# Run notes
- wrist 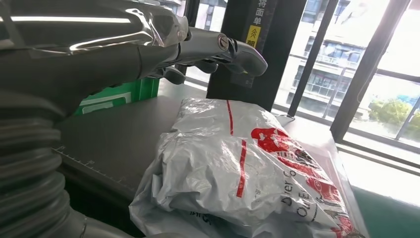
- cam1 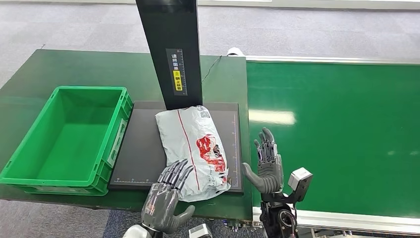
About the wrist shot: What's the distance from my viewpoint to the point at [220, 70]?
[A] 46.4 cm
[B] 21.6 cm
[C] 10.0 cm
[A]

